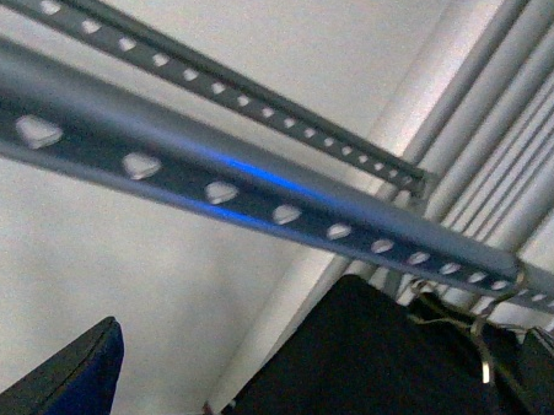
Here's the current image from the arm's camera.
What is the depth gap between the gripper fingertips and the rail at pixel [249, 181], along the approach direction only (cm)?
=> 18.3 centimeters
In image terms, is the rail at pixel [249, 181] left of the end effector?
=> yes
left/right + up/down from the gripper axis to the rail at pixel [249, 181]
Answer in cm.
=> left: 2.1 centimeters, down: 3.7 centimeters
